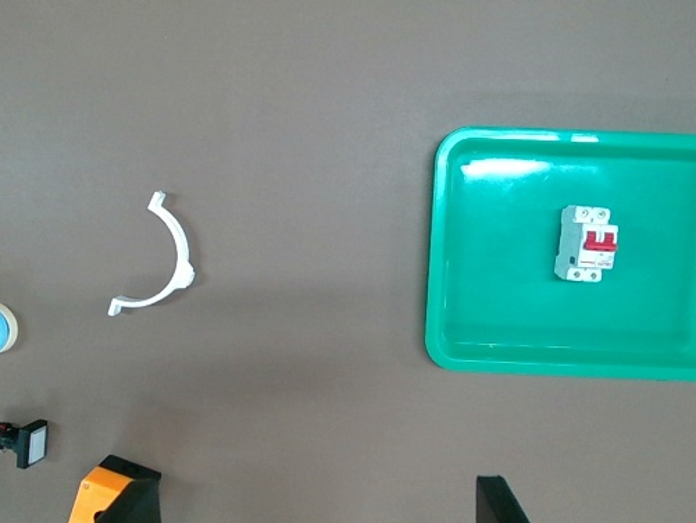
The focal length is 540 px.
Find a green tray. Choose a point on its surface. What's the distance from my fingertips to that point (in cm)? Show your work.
Where the fingertips would meet: pixel (318, 487), depth ≈ 16.4 cm
Green tray: pixel (653, 320), depth ≈ 61.0 cm
Ahead = object depth − fingertip depth = 61.0 − 16.4 = 44.6 cm
Right of the fingertips ≈ 35.3 cm
Down from the fingertips ≈ -2.7 cm
Total distance = √(ahead² + right² + down²) = √(44.6² + 35.3² + (-2.7)²) = 56.9 cm
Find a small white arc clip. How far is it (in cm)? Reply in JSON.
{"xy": [181, 278], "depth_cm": 60.6}
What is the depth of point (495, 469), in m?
0.65
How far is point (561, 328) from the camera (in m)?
0.61
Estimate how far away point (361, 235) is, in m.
0.61
